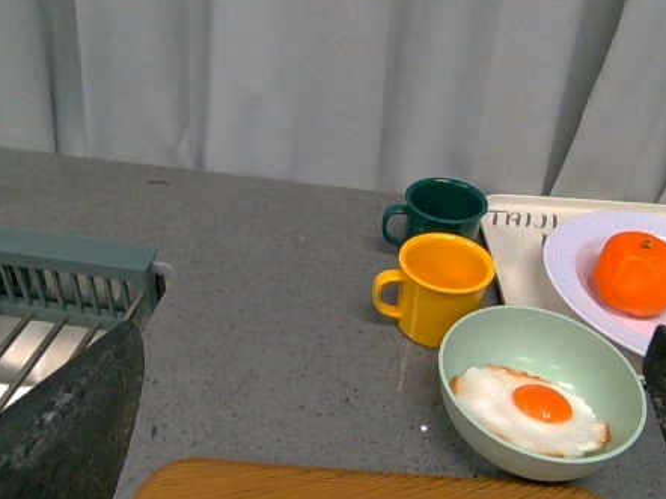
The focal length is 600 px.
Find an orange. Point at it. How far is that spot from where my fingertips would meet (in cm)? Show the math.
Where the fingertips would meet: at (394, 342), depth ≈ 10.2 cm
Orange: at (641, 276), depth ≈ 50.8 cm
Ahead = object depth - fingertip depth = 50.8 - 10.2 = 40.6 cm
Right of the fingertips ≈ 25.1 cm
Down from the fingertips ≈ 1.8 cm
Distance = √(ahead² + right² + down²) = √(40.6² + 25.1² + 1.8²) = 47.8 cm
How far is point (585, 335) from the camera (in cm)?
43.7
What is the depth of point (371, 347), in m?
0.488
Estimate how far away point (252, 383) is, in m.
0.448
